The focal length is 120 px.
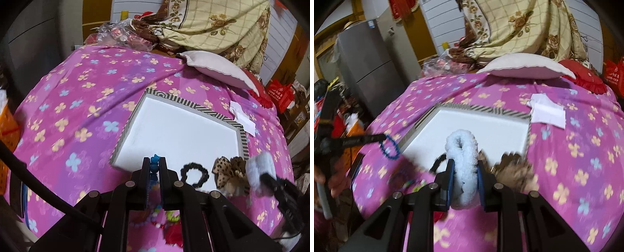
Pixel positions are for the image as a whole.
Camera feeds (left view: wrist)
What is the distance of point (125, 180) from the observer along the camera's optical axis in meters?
0.216

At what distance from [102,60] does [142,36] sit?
1.194 feet

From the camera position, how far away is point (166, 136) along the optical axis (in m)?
0.285

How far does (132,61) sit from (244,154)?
566 millimetres

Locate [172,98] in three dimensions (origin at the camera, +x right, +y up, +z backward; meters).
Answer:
(0.050, 0.090, -0.326)

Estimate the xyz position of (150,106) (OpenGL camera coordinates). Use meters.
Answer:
(-0.012, 0.067, -0.330)

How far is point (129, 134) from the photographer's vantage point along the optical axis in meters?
0.270

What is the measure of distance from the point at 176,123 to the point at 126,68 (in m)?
0.317

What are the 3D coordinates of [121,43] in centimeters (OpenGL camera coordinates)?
(-22.1, 56.1, -59.5)

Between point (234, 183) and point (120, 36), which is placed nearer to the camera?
point (234, 183)

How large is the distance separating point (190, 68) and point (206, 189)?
1.739 ft

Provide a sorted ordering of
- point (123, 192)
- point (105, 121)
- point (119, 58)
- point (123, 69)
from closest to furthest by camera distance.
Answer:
point (123, 192) < point (105, 121) < point (123, 69) < point (119, 58)

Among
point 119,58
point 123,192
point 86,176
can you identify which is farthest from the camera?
point 119,58

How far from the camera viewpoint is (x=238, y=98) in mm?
459

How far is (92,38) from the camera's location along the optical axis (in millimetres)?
576

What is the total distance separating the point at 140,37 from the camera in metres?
0.600

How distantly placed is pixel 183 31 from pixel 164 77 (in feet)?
1.831

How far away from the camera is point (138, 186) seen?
0.073m

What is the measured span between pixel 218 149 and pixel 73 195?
0.371m

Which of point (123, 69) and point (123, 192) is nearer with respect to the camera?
point (123, 192)

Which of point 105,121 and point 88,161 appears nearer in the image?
point 88,161

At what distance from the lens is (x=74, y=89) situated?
325mm

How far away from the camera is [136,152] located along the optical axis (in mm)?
250
